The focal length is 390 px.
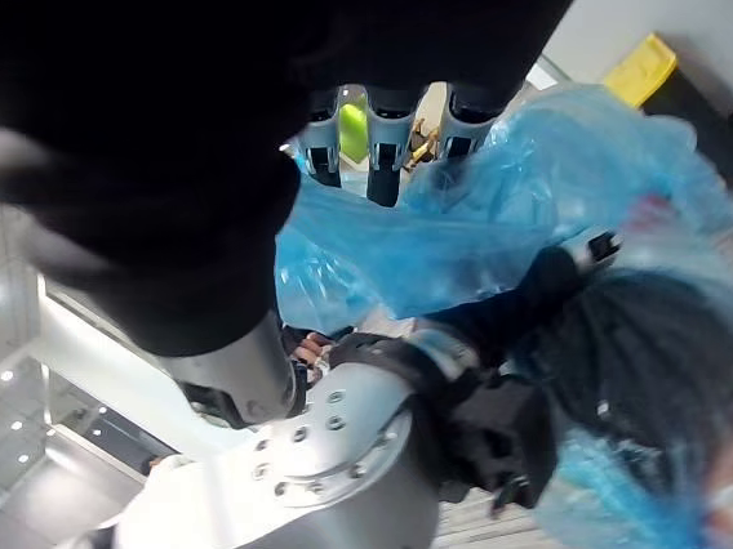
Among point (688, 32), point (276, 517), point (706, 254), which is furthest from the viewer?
point (688, 32)

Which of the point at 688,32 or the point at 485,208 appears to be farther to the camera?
the point at 688,32

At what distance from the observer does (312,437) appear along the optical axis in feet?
0.53

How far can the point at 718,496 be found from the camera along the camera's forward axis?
152 millimetres

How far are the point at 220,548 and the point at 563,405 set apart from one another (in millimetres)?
151

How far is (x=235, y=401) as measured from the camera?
140 mm

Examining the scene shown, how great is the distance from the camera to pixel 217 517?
0.471ft

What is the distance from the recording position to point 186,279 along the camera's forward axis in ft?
0.21

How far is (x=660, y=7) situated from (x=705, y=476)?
1.48 m

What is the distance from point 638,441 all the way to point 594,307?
0.06m

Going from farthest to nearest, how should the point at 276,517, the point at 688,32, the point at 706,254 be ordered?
the point at 688,32 → the point at 706,254 → the point at 276,517

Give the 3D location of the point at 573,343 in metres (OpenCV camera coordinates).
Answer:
(0.093, 0.031, 0.180)

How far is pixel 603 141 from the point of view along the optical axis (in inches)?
9.16

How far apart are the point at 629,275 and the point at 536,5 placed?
15.0 cm

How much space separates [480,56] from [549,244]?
15.8 centimetres

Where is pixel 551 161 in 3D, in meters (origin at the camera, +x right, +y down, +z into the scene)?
(0.101, -0.062, 0.221)

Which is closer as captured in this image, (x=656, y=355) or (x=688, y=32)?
(x=656, y=355)

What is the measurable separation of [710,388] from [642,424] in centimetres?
2.9

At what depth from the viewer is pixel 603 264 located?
18.7cm

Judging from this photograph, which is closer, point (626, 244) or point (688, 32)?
point (626, 244)

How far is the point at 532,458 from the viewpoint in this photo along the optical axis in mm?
133

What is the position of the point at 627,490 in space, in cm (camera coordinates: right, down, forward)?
(10.6, 8.8, 15.9)

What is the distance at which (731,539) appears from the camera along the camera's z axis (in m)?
0.15
